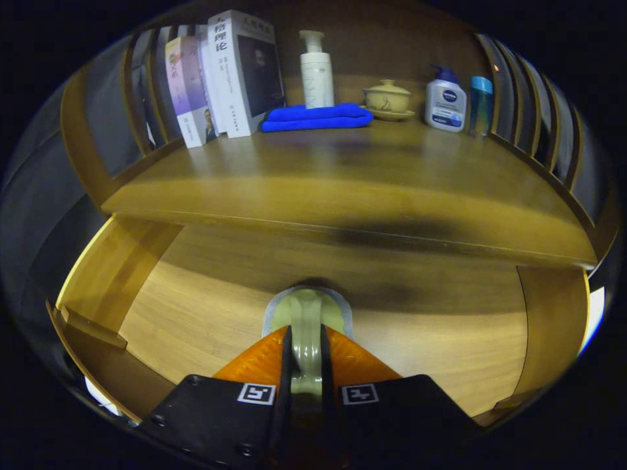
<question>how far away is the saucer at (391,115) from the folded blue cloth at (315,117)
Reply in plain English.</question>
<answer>The folded blue cloth at (315,117) and the saucer at (391,115) sit about 118 millimeters from each other.</answer>
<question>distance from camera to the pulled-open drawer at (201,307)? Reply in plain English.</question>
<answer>The distance from the camera to the pulled-open drawer at (201,307) is 189 millimeters.</answer>
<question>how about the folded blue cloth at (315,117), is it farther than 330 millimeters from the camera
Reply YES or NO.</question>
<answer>NO.</answer>
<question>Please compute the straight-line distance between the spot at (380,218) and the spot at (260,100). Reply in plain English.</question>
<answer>The real-world distance between the spot at (380,218) and the spot at (260,100) is approximately 270 millimeters.</answer>
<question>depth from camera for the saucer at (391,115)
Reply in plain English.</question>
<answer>The saucer at (391,115) appears at a camera distance of 246 millimeters.</answer>
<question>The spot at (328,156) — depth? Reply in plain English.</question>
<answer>The photo places the spot at (328,156) at a depth of 155 millimeters.</answer>
